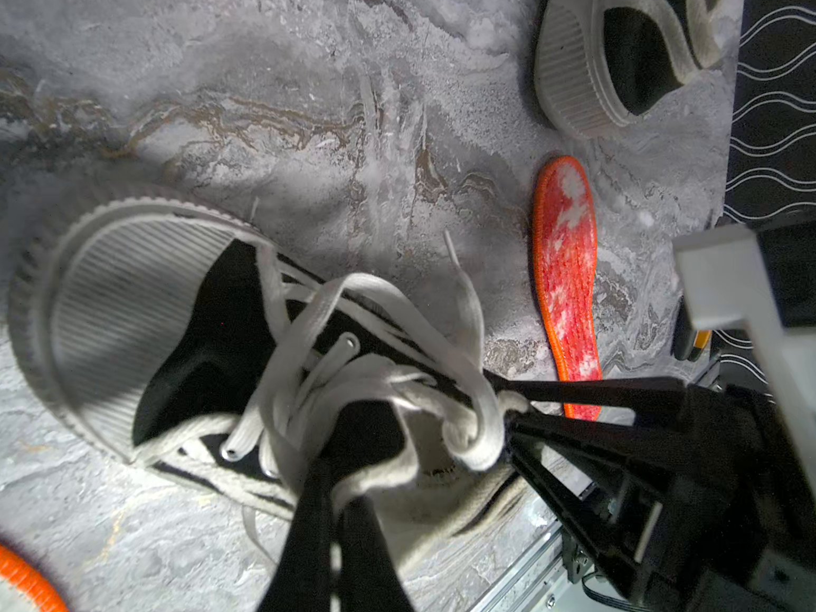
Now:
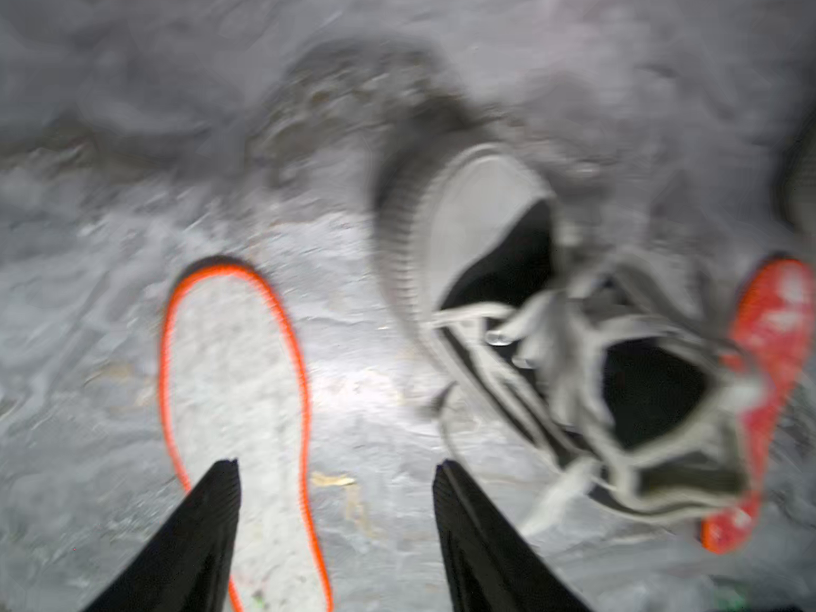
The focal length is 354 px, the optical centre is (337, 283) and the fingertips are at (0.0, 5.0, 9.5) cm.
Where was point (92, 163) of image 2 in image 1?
out of view
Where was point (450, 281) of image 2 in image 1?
[140, 402]
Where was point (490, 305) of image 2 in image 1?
[204, 420]
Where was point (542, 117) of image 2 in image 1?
[235, 98]
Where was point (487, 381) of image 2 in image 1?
[246, 500]
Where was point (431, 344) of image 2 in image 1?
[165, 471]
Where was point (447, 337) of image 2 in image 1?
[170, 471]
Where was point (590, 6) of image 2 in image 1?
out of view
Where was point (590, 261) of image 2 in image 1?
[308, 315]
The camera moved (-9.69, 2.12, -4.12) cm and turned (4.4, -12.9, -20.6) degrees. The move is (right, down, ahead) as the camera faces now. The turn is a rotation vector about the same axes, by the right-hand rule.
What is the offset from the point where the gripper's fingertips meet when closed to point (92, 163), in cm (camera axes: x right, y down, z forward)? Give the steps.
In image 1: out of view, so can't triangulate
Depth by eye ≈ 15.9 cm
Right of the camera ≈ -11.0 cm
Down from the camera ≈ -5.0 cm
Offset = (right, down, depth) - fingertips = (-11.0, -5.0, 15.9) - (0.0, 5.0, 9.5) = (-11.0, -10.0, 6.4) cm
Would closing now pinch that exact spot? no
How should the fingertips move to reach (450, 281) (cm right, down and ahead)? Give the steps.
In image 1: (140, 402)
Lens distortion: small
Without the rotation = (140, 402) rotated by (-4.4, 12.9, 20.6) degrees = (200, 361)
Disparity in x = 200 - 450 = -250 px
Pixels from centre = 200 - 337 = -137 px
Depth = (focal length · move right - pixels from centre · move ahead) / disparity = (354 · (-9.69) - (-137) · (-4.12)) / (-250) = (-3430.26 - 564.44) / (-250) = -3994.7 / (-250) = 16.0 cm
Right of the camera = (x - centre x) · depth / focal length = (450 - 337) · 16.0 / 354 = 5.1 cm
Down from the camera = (y - centre y) · depth / focal length = (281 - 283) · 16.0 / 354 = -0.1 cm
Offset = (right, down, depth) - fingertips = (5.1, -0.1, 16.0) - (0.0, 5.0, 9.5) = (5.1, -5.1, 6.5) cm
Would closing now pinch that exact spot? no
